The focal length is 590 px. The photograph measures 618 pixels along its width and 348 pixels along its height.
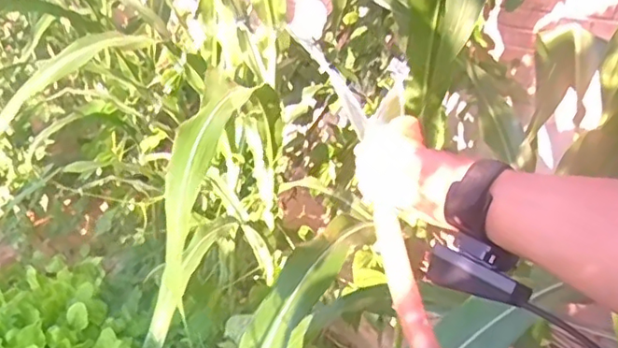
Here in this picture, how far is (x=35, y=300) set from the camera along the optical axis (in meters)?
2.048

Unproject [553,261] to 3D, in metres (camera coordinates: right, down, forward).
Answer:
(0.148, 0.053, 0.360)

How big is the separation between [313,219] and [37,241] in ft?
4.025

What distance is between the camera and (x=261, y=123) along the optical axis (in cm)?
153.7

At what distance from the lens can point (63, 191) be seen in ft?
9.016

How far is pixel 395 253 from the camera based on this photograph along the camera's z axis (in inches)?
18.46

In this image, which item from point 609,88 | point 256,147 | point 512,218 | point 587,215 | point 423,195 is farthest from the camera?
point 256,147

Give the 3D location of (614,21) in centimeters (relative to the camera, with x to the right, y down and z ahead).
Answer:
(85.5, -42.7, 166.3)

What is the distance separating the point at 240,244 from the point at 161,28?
2.592 ft

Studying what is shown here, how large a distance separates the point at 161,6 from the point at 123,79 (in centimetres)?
32.3

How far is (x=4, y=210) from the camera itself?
8.666ft

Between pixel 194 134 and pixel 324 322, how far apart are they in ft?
3.818

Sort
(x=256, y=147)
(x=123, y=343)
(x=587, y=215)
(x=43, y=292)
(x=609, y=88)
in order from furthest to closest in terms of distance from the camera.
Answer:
1. (x=43, y=292)
2. (x=123, y=343)
3. (x=256, y=147)
4. (x=609, y=88)
5. (x=587, y=215)

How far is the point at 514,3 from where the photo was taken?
185.3 cm

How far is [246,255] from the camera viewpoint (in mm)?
2079

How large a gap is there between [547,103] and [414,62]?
10.21 inches

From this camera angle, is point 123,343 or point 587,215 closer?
point 587,215

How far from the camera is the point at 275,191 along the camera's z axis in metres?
1.735

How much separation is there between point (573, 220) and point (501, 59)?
5.628 feet

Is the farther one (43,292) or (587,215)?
(43,292)

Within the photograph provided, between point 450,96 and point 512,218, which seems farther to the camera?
point 450,96

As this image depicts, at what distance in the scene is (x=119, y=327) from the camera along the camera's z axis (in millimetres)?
2017

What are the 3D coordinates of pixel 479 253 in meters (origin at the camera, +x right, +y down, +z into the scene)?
(0.120, 0.056, 0.418)
